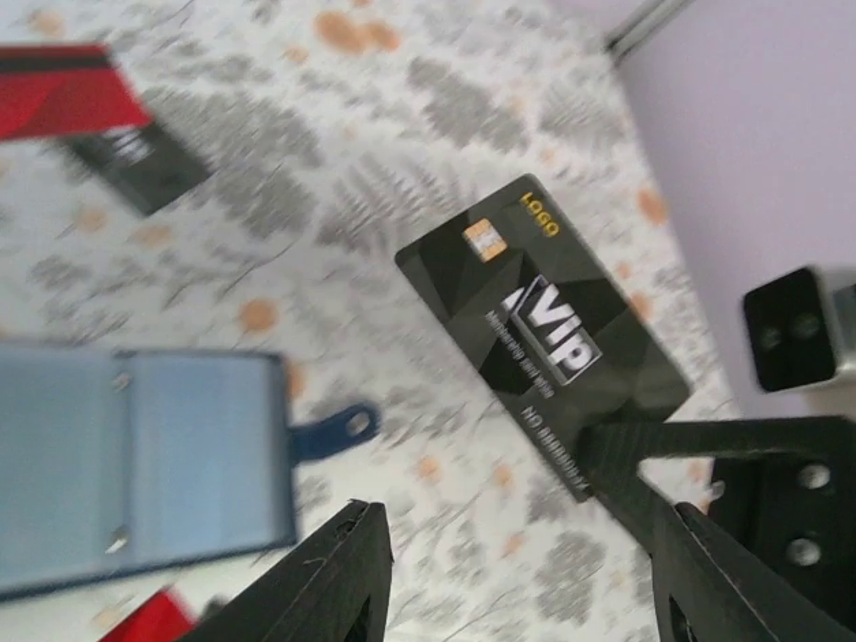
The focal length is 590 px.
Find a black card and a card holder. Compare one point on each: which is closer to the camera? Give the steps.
Black card: pixel (504, 272), depth ≈ 16.9 cm
Card holder: pixel (113, 456), depth ≈ 26.5 cm
Depths: 16.9 < 26.5
Answer: black card
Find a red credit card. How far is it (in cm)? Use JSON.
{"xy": [18, 92], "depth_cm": 29.7}
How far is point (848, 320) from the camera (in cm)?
19.5
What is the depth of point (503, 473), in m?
0.401
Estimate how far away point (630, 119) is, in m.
0.705
